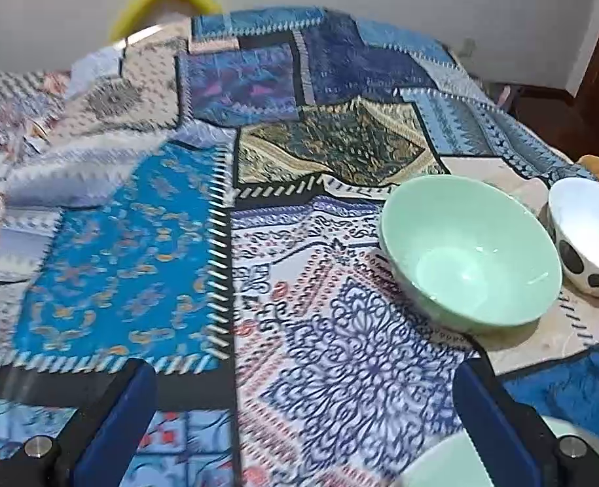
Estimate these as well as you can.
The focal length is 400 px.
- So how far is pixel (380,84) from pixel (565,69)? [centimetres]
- 205.4 cm
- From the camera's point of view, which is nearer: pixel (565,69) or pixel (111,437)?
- pixel (111,437)
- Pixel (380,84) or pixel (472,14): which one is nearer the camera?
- pixel (380,84)
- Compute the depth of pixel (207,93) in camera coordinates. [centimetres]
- 56.6 cm
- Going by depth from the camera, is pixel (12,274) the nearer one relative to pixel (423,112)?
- yes
